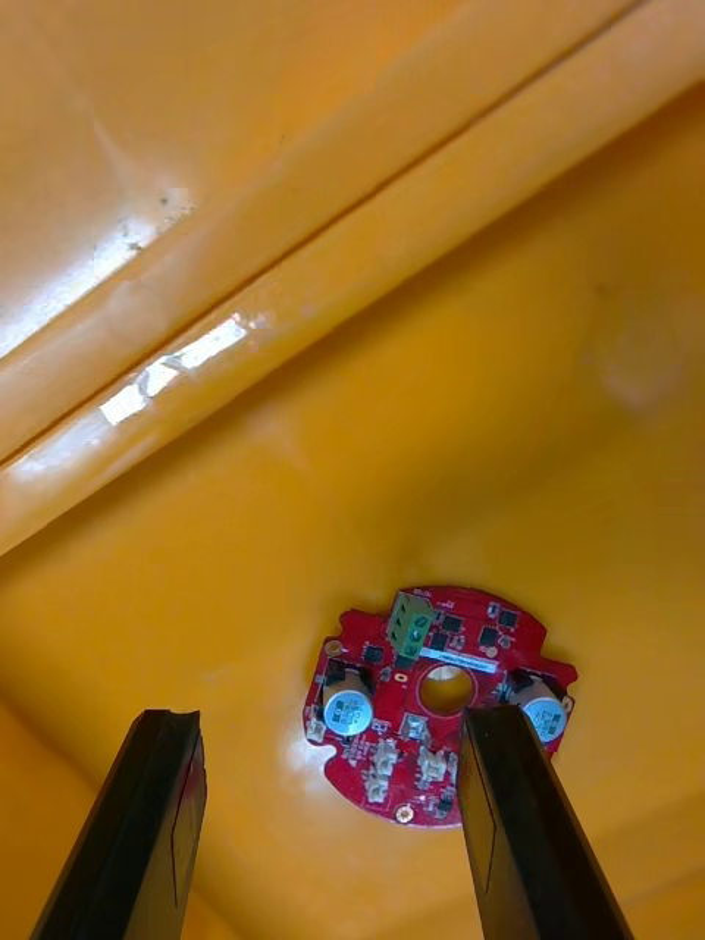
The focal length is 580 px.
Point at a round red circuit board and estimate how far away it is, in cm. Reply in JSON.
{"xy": [432, 726], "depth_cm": 20.0}
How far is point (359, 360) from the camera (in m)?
0.173
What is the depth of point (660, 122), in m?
0.154
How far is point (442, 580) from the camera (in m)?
0.196
